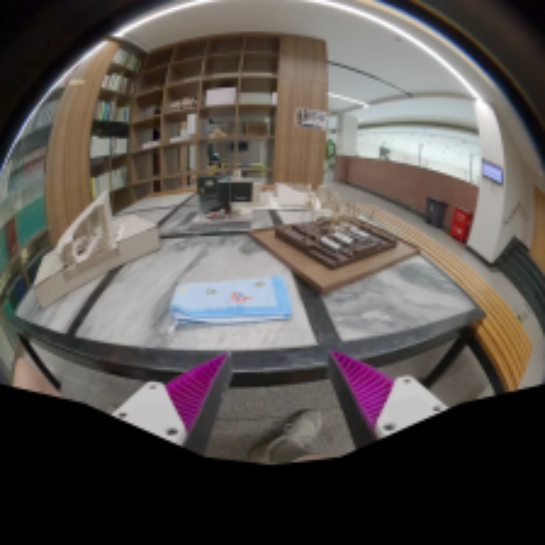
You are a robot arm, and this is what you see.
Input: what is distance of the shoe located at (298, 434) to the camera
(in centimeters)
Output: Approximately 49.2 centimeters.
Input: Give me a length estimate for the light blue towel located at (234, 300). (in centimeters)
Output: Approximately 25.2 centimeters.
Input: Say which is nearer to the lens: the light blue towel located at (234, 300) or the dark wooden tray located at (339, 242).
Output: The light blue towel.
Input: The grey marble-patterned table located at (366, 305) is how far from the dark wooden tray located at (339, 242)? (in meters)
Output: Approximately 0.275 meters.
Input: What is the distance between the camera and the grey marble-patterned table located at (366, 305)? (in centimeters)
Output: Approximately 46.2 centimeters.
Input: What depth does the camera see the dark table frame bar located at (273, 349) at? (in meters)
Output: Approximately 0.355 meters.
